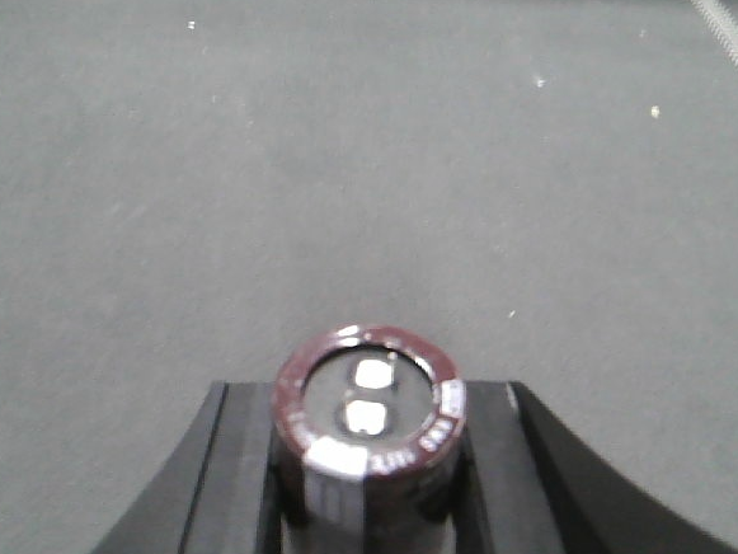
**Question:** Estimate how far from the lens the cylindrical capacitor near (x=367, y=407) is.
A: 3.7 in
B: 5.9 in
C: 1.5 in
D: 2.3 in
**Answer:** A

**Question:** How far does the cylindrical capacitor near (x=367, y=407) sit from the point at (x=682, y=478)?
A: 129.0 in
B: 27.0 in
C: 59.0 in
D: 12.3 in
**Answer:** D

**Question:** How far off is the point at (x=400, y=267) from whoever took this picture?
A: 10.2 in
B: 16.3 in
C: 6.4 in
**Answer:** B

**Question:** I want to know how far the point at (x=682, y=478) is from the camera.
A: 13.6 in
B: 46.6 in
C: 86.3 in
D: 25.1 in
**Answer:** A

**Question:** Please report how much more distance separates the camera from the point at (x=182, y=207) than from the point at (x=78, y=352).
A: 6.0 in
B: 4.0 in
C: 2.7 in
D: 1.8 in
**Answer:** C

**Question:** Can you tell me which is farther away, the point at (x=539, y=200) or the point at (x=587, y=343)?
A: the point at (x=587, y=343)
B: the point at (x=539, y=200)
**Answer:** B

